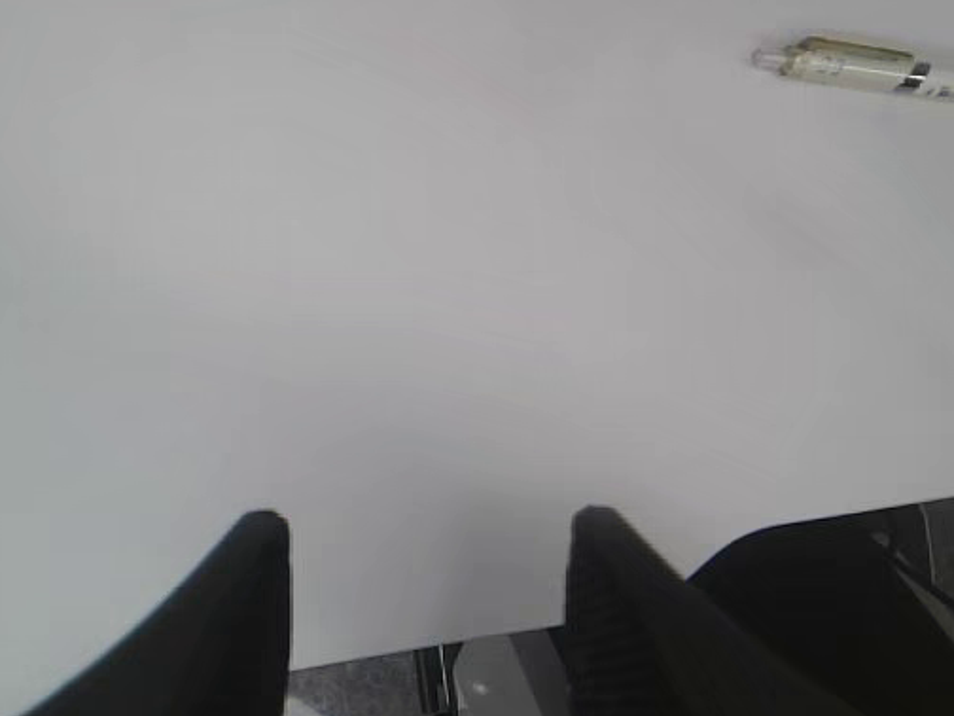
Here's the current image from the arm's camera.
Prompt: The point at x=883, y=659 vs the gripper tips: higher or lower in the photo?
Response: In the photo, the point at x=883, y=659 appears lower than the gripper tips.

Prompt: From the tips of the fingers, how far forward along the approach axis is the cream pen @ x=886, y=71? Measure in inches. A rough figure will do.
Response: Still 10 inches.

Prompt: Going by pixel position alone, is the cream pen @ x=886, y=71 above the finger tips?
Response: Yes.

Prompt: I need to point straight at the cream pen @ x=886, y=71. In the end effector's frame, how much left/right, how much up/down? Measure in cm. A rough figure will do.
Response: It's 17 centimetres right and 4 centimetres up.

